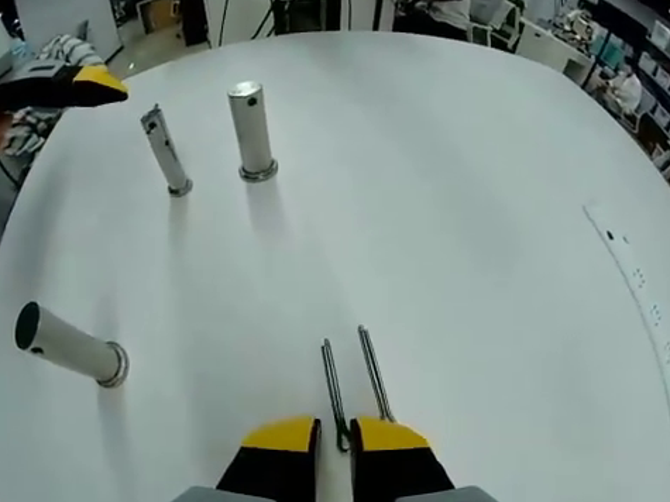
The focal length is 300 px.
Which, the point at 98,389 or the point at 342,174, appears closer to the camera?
the point at 98,389

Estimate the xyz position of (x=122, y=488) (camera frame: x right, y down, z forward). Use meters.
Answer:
(-0.105, 0.114, 0.083)

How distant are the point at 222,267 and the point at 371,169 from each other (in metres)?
0.12

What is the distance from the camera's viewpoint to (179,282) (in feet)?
0.49

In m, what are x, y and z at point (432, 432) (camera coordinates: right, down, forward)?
(0.047, 0.082, 0.115)

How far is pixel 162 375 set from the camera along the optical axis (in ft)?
0.39

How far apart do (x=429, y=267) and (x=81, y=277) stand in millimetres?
222

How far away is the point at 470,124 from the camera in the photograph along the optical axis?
0.855ft

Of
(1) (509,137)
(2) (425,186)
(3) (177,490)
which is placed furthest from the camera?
(1) (509,137)

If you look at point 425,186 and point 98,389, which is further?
point 425,186

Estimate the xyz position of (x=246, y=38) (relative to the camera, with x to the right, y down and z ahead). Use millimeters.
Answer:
(-500, -1303, 1413)

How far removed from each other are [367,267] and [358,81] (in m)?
0.24

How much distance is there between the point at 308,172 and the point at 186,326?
12.5 cm

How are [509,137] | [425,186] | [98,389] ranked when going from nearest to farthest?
[98,389] < [425,186] < [509,137]

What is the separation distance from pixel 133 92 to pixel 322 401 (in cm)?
42.8

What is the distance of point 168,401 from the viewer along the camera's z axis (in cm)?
11.3

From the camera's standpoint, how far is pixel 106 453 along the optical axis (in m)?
0.09

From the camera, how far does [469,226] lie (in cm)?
18.4

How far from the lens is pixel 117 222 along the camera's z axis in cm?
17.1

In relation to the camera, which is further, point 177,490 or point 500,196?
point 500,196

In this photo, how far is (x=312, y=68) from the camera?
12.10 inches

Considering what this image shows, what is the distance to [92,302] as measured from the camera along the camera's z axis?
0.14 meters
